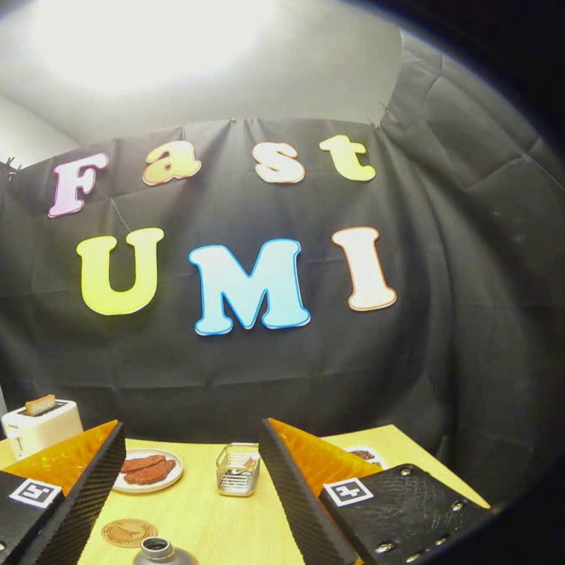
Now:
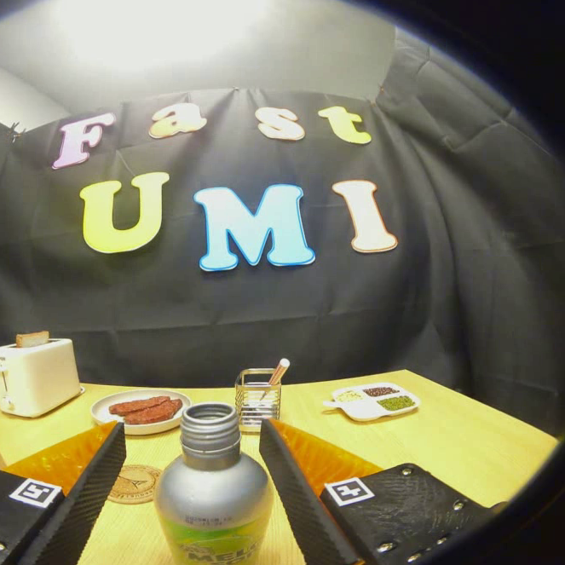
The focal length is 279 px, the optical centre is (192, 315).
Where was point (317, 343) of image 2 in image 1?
[307, 403]
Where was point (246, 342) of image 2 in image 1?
[239, 402]
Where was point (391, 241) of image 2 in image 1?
[390, 296]
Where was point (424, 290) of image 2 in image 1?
[422, 341]
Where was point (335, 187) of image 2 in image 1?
[334, 237]
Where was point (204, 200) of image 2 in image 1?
[199, 261]
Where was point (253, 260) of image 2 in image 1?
[248, 324]
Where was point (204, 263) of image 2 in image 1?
[199, 328]
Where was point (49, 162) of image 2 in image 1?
[45, 209]
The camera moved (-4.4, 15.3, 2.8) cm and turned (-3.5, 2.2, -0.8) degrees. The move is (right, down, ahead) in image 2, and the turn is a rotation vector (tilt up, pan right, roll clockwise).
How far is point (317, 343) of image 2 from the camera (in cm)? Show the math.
Same point in image 1: (307, 403)
Lens distortion: too large to triangulate
Estimated depth ≈ 71.1 cm
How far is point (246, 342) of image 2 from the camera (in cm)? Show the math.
Same point in image 1: (239, 402)
Lens distortion: too large to triangulate
Estimated depth ≈ 74.2 cm
